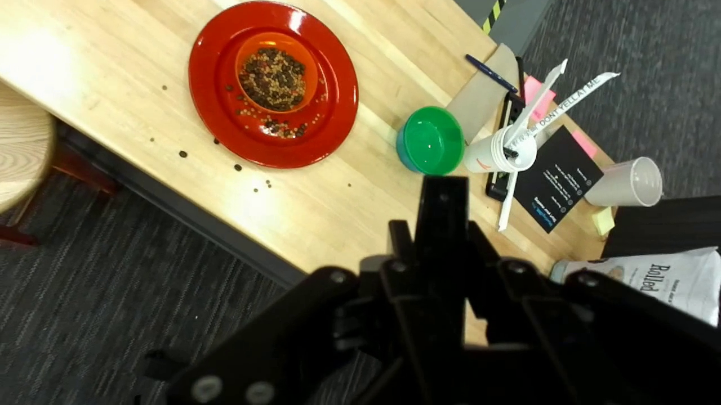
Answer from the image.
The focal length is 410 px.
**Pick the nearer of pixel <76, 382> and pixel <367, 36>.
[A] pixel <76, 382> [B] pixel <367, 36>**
B

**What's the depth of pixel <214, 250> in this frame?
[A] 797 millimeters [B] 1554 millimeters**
B

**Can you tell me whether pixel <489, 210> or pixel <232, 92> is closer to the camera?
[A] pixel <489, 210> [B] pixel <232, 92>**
B

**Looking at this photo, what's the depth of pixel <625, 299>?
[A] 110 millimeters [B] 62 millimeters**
A

